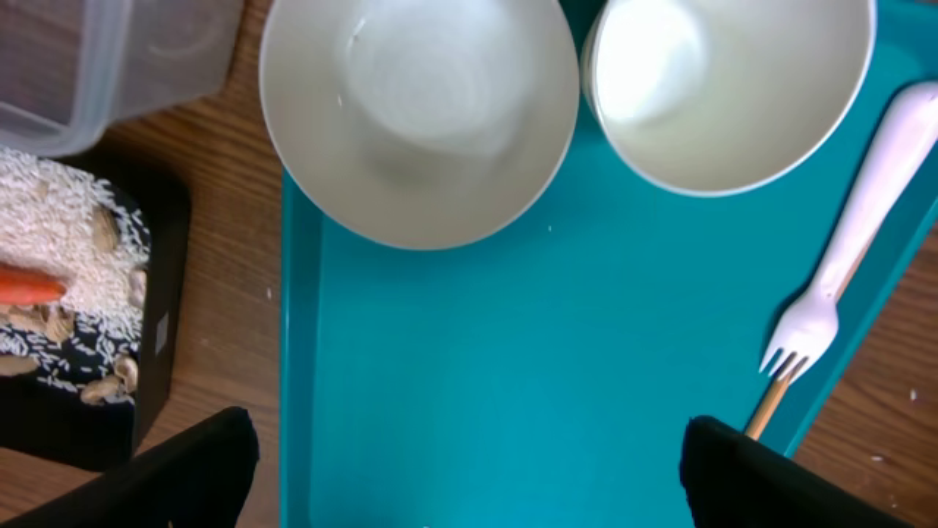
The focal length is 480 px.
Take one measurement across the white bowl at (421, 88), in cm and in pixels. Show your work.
True span ≈ 11.6 cm
Edges: (267, 124), (573, 124)
Span in pixels = 573 − 267 = 306 px
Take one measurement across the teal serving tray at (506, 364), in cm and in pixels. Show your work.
True span ≈ 27.3 cm
Edges: (283, 263), (815, 263)
Span in pixels = 815 − 283 = 532 px
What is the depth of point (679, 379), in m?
0.275
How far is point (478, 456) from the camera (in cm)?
30.6
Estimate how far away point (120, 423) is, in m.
0.299
